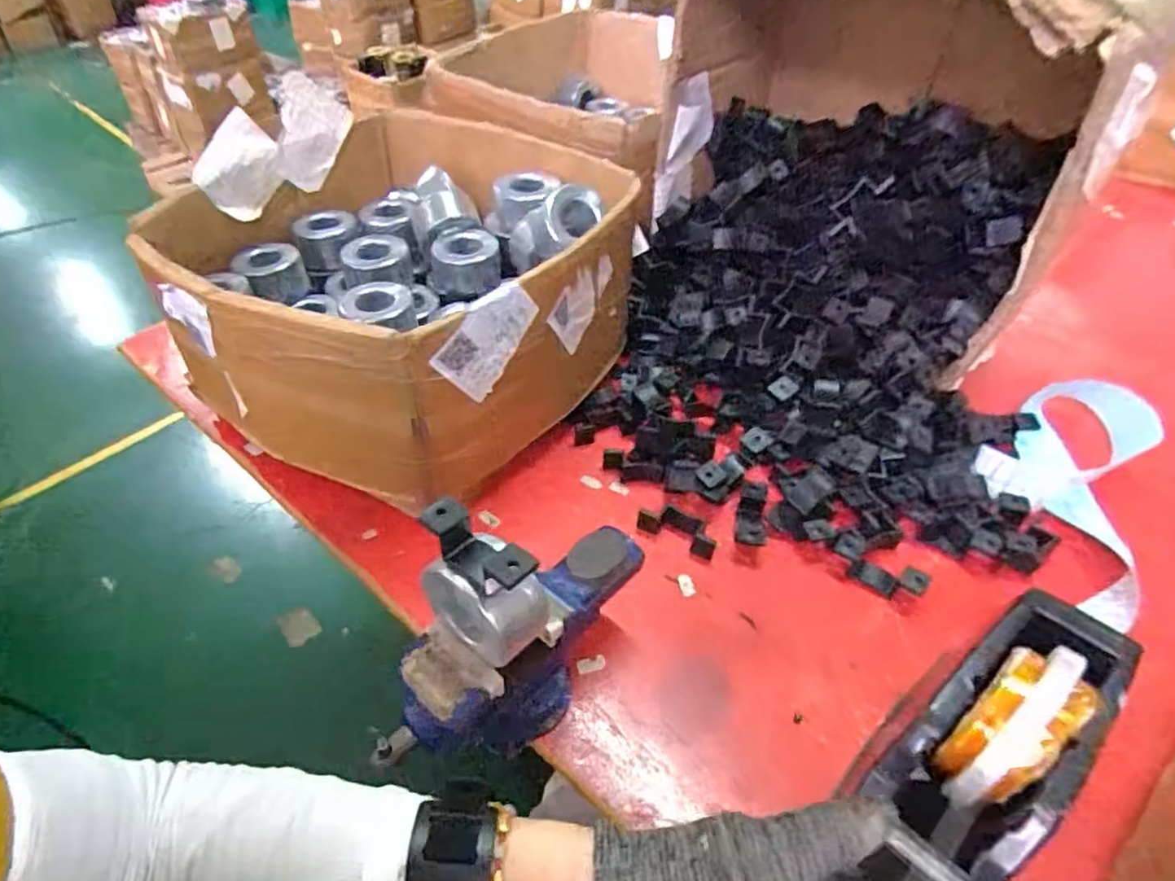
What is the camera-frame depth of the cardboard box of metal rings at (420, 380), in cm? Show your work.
Edges: (126, 245), (633, 245)
Actual span across the view ≈ 46.4 cm
Span in the image = 633 − 126 = 507 px
Focal length ≈ 650 px
Distance = focal length × actual span / span in the image = 650 × 46.4 / 507 = 59.5 cm
